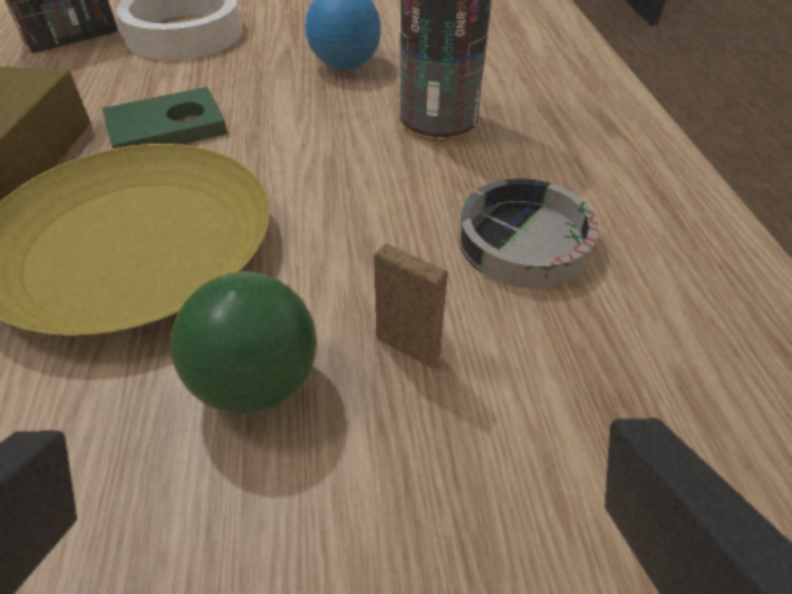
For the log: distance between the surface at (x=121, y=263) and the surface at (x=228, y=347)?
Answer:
13.2 cm
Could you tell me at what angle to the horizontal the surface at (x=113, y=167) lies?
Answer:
40 degrees
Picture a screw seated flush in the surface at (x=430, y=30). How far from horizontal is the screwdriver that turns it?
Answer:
0 degrees
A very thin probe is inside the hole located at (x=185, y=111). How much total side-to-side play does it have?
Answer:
2.5 cm
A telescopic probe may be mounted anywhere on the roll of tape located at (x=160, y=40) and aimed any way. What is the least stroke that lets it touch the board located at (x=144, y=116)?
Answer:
7.1 cm
